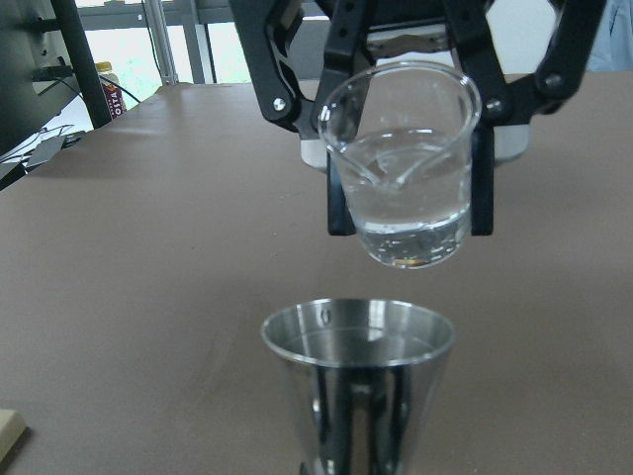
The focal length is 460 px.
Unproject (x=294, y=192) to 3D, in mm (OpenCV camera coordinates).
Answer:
(-30, -63, 610)

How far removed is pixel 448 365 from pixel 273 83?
9.87 inches

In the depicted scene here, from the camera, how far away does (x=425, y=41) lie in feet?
0.56

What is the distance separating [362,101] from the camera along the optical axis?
15.5cm

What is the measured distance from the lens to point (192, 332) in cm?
38.8

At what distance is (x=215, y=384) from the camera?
13.27 inches

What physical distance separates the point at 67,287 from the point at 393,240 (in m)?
0.40

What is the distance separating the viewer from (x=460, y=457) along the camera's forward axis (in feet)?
0.91

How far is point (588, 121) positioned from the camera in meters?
0.78

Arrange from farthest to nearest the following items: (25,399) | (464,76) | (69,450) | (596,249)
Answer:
1. (596,249)
2. (25,399)
3. (69,450)
4. (464,76)

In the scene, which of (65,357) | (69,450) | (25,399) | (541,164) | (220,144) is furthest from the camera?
(220,144)

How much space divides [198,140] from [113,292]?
1.443ft

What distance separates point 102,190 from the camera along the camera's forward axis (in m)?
0.65

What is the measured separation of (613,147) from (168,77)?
1.01m

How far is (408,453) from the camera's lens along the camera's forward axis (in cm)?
13.5

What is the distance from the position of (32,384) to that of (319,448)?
1.036 ft

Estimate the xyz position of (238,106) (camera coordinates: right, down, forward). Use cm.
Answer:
(-16.8, -28.8, 99.0)

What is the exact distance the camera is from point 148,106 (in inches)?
40.72

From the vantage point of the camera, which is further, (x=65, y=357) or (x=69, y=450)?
(x=65, y=357)

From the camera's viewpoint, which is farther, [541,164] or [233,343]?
[541,164]

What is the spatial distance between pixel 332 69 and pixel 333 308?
0.09 meters

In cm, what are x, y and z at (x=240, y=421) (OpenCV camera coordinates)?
(-5.1, 12.1, 30.9)

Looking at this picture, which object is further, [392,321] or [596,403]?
[596,403]
